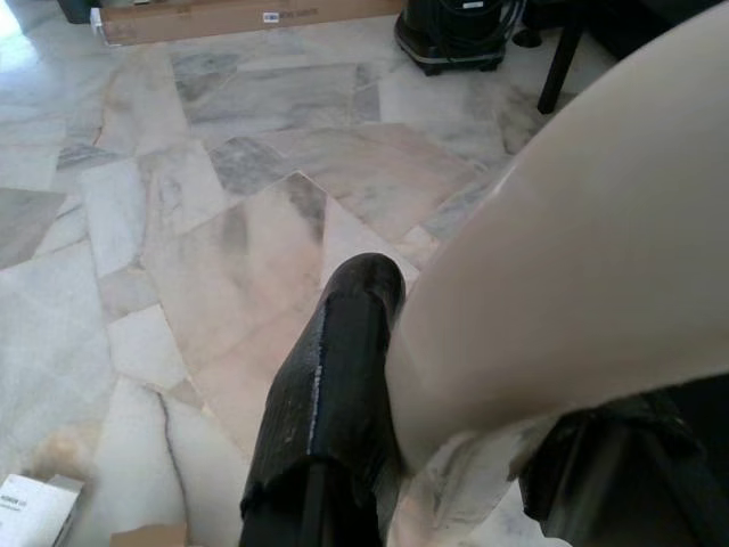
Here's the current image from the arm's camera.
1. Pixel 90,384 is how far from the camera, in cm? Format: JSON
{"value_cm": 79.7}
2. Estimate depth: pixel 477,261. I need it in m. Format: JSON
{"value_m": 0.072}
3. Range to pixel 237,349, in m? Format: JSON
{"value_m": 0.827}
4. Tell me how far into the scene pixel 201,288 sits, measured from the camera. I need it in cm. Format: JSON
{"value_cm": 90.0}
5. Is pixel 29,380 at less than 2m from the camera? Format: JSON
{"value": true}
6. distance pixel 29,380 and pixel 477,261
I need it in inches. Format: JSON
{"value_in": 38.3}
